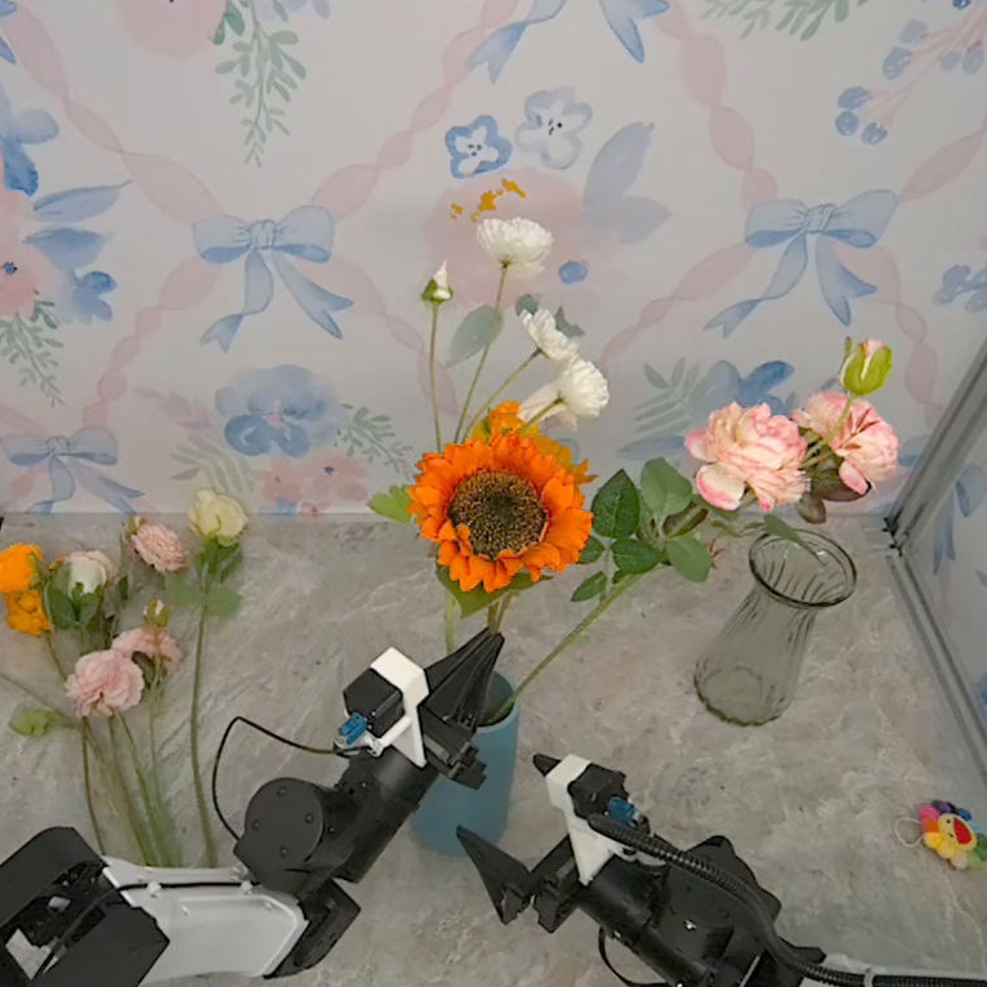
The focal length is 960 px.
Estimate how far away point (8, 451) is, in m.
1.190
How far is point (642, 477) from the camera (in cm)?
65.0
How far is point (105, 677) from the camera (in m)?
0.975
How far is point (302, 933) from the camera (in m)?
0.652
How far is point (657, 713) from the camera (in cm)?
105.8
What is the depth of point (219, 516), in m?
1.177
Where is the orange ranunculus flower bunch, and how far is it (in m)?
(12, 568), 1.113 m
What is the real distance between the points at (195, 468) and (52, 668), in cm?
31.0
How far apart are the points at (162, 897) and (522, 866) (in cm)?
28.3
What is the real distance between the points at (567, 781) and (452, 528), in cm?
22.2
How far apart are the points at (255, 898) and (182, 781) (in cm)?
40.8
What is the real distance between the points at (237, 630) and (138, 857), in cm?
29.6
